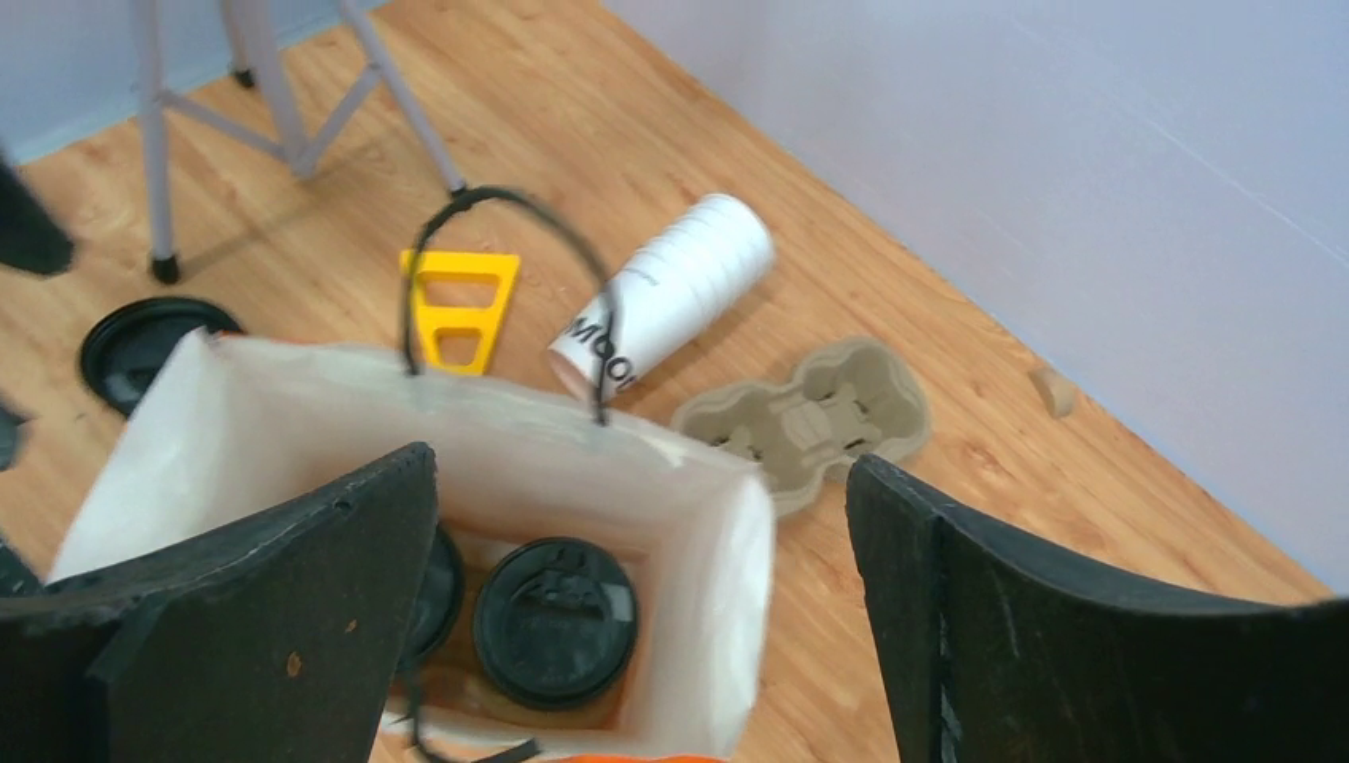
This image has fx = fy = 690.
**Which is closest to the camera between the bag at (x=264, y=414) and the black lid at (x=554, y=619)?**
bag

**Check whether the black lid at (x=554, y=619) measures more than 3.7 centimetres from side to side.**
Yep

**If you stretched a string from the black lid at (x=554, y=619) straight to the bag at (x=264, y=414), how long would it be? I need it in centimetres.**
17.5

